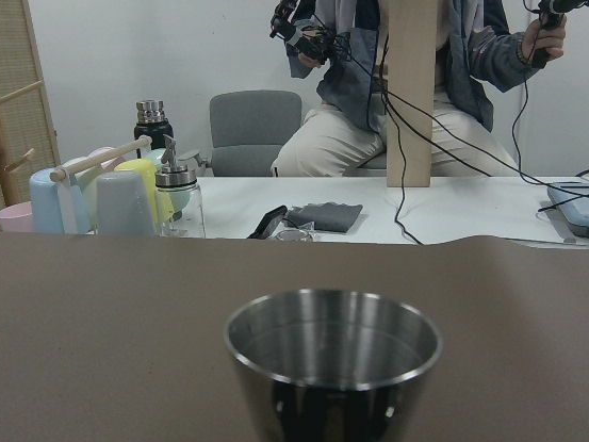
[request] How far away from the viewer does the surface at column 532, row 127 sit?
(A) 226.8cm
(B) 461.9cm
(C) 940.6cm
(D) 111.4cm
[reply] A
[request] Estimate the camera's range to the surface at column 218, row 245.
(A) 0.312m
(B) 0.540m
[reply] B
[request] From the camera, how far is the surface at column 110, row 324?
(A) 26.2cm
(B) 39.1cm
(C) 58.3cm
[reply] B
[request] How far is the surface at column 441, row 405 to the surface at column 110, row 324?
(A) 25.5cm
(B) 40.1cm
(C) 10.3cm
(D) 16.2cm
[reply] A
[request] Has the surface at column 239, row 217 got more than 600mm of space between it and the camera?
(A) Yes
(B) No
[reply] A
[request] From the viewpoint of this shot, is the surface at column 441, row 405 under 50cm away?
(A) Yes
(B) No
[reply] A
